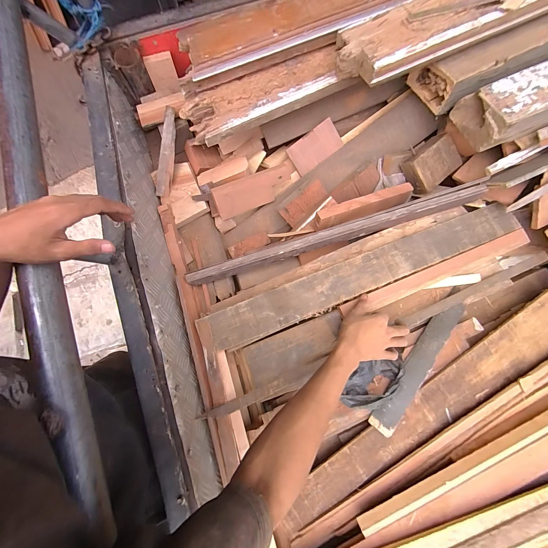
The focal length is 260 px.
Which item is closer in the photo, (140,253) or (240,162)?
(140,253)

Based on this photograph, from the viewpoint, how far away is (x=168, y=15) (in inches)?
23.42

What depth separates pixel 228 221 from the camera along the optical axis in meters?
0.660

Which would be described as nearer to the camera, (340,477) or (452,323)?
(340,477)

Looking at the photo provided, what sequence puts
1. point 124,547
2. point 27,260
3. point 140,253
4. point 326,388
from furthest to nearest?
point 140,253 → point 326,388 → point 27,260 → point 124,547

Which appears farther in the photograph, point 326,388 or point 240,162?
point 240,162

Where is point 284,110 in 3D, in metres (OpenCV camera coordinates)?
(0.023, -0.352, 0.555)

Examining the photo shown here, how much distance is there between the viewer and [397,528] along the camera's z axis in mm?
423

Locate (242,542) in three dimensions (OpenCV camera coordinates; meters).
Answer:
(-0.029, 0.246, 0.237)

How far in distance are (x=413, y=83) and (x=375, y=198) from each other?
0.278 m

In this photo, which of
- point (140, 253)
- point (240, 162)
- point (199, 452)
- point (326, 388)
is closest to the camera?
point (326, 388)

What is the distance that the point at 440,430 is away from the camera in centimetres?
49.3

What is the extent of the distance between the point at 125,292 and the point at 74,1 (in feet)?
1.975

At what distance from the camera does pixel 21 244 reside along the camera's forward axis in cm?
28.5

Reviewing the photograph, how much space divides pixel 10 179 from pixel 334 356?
521mm

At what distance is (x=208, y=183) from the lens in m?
0.637

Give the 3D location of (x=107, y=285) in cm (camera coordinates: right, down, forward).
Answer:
(-98.6, 6.6, 152.6)

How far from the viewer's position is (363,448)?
48.2 cm

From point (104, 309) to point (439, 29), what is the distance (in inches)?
69.17

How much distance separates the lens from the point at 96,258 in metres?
0.427

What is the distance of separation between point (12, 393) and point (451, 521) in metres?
0.644

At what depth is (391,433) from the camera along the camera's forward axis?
1.580 ft

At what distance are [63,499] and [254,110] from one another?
634 mm
